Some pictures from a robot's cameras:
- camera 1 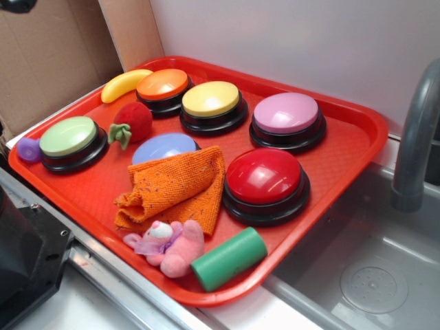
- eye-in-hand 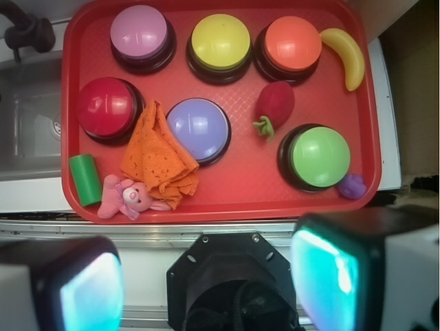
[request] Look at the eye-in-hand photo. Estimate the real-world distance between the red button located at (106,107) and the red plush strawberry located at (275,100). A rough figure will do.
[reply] Around 20 cm
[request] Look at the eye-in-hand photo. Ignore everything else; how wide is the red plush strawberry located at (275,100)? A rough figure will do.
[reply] Around 4 cm
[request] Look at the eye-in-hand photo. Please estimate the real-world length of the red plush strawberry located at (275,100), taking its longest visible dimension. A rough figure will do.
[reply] Around 6 cm
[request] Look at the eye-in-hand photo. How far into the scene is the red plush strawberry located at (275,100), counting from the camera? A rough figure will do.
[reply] Around 26 cm
